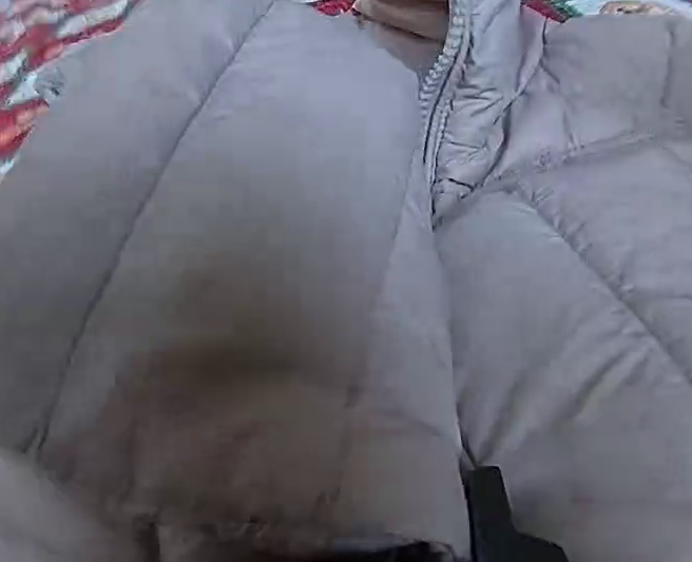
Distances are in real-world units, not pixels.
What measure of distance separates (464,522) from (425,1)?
0.235m

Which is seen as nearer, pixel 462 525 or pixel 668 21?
pixel 462 525

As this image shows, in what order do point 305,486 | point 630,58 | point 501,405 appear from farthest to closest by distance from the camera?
point 630,58, point 501,405, point 305,486

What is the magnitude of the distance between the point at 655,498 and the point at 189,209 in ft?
0.340

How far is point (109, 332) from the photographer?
0.103 m

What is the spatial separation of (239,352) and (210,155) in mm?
43

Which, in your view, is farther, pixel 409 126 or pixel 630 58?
pixel 630 58

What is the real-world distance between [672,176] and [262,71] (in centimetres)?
12.0

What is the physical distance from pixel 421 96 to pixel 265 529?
12.8cm

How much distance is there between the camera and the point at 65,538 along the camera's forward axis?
12.9 centimetres

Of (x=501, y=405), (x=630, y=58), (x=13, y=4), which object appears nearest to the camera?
(x=501, y=405)

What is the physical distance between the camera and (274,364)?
4.10 inches

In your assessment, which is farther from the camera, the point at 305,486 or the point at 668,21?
the point at 668,21

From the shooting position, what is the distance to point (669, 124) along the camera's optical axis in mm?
200

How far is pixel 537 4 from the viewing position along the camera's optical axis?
351 millimetres

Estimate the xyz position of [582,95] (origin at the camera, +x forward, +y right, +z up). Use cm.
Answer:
(21.7, 8.3, 6.8)

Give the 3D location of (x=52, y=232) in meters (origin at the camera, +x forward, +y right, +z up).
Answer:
(0.107, -0.052, 0.009)

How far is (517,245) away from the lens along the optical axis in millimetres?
166

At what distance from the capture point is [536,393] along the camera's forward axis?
0.133 m

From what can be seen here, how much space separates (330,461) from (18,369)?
0.175ft

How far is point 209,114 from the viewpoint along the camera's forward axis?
0.432 ft

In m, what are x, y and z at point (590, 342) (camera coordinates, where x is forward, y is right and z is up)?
(0.139, 0.055, -0.014)

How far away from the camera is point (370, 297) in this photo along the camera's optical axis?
0.119 metres
